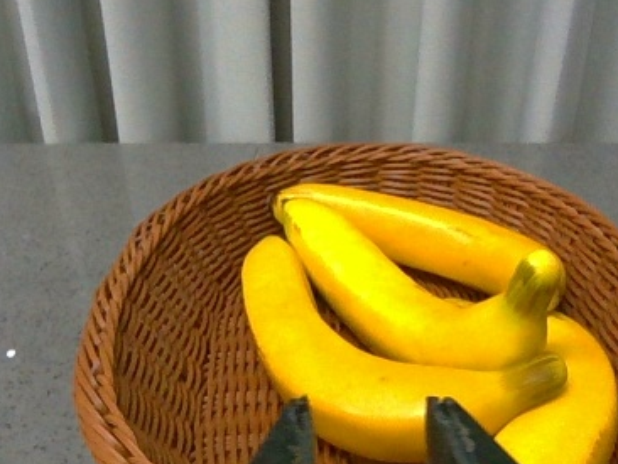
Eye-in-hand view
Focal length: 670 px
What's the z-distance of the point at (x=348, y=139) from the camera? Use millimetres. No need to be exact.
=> about 702 mm
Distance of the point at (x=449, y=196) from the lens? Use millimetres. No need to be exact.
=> about 444 mm
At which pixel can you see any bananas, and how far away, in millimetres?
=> (x=358, y=382), 275 mm
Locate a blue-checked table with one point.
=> no blue-checked table visible
